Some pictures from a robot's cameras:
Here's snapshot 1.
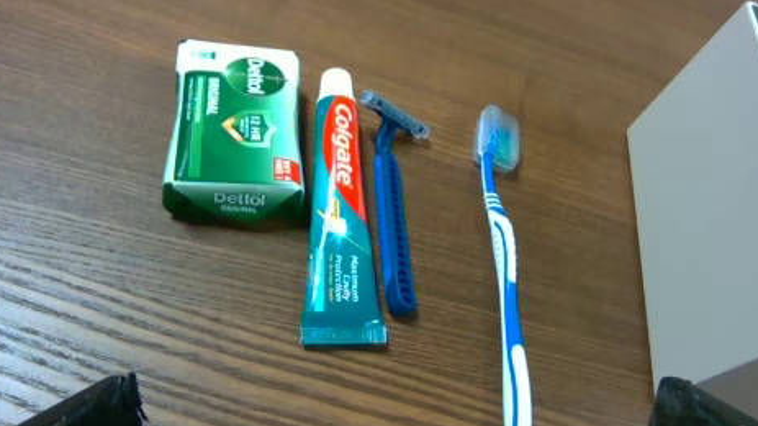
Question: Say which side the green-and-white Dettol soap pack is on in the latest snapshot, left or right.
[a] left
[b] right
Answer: a

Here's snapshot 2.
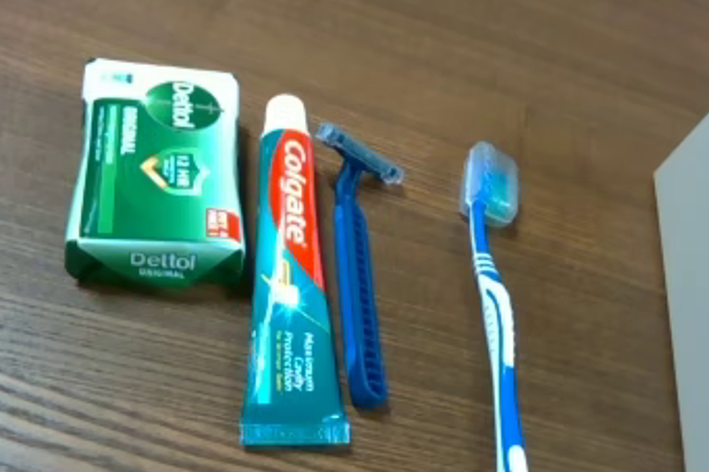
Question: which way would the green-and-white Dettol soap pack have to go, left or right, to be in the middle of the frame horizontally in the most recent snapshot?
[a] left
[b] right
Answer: b

